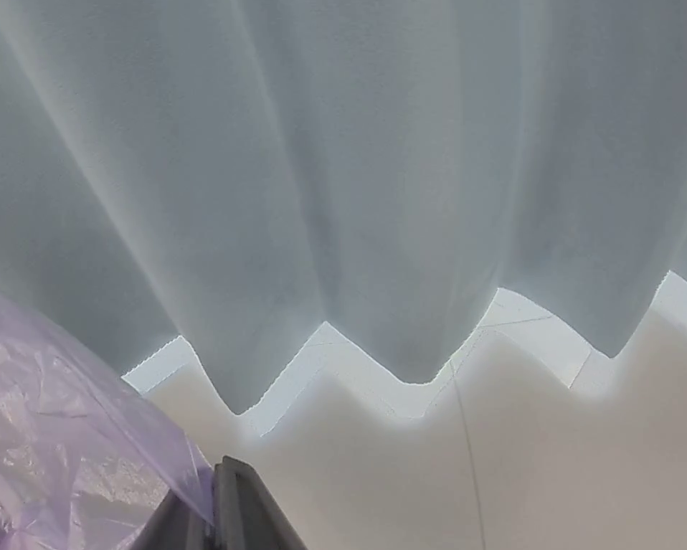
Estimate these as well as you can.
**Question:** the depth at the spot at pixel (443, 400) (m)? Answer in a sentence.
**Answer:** Looking through the camera, the spot at pixel (443, 400) is about 0.39 meters away.

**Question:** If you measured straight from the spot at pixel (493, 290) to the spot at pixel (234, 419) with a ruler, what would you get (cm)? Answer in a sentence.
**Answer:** Taking depth into account, the spot at pixel (493, 290) and the spot at pixel (234, 419) are 31 centimeters apart.

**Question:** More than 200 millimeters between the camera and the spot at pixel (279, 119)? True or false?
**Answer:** True.

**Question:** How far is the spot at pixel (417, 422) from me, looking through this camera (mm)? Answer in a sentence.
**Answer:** The spot at pixel (417, 422) appears at a camera distance of 372 millimeters.

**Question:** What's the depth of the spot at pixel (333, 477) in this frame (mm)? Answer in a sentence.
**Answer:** In camera coordinates, the spot at pixel (333, 477) has a depth of 337 millimeters.

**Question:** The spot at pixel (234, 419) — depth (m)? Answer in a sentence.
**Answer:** The camera sees the spot at pixel (234, 419) at a depth of 0.39 meters.

